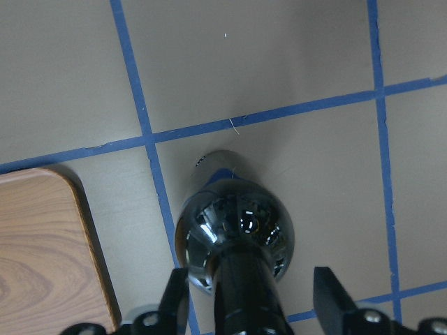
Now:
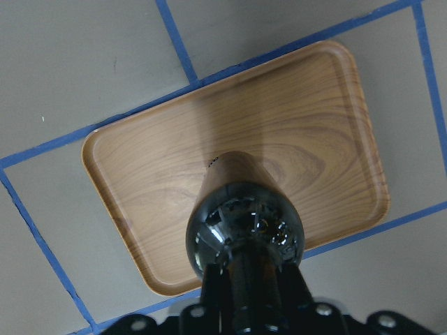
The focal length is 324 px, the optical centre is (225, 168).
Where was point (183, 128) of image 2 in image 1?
out of view
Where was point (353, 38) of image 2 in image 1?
[83, 166]
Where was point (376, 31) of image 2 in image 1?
[107, 163]
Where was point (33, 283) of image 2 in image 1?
out of view
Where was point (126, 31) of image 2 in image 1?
out of view
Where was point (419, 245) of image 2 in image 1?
out of view
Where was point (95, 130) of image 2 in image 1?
out of view
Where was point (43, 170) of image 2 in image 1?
out of view
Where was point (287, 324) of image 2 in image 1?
on the gripper
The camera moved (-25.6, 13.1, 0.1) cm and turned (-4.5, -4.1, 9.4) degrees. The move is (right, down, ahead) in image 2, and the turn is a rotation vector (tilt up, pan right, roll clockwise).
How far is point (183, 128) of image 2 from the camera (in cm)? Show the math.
Match in image 1: out of view, so can't triangulate
Estimated depth: about 35.8 cm
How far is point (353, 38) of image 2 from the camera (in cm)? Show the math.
Match in image 1: (83, 166)
Lens distortion: small
Without the rotation = (83, 166) rotated by (4.5, 4.1, -9.4) degrees = (109, 162)
Parallax in x = 109 - 353 = -244 px
Pixels from centre = 109 - 225 = -116 px
Depth = (focal length * move right - pixels from centre * move ahead) / parallax = (324 * (-25.6) - (-116) * 0.1) / (-244) = (-8294.4 - (-11.6)) / (-244) = -8282.8 / (-244) = 33.9 cm
